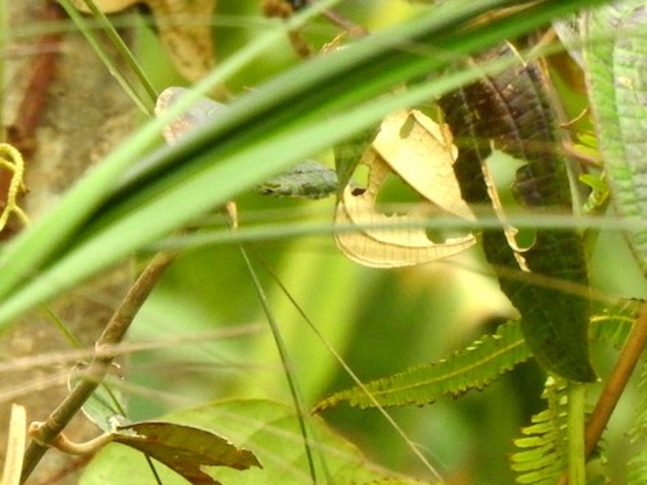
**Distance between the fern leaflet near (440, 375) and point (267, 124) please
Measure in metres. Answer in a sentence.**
The 3D distance between the fern leaflet near (440, 375) and point (267, 124) comes to 0.194 m.

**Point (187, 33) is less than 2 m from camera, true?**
yes

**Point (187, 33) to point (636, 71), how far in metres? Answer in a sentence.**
Measured in 3D, the distance from point (187, 33) to point (636, 71) is 0.458 m.

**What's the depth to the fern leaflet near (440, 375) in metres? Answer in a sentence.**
Seen from the camera, the fern leaflet near (440, 375) lies at a depth of 0.684 m.

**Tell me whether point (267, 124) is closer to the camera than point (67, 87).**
yes

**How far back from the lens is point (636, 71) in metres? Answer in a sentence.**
The distance from the camera to point (636, 71) comes out to 0.575 m.

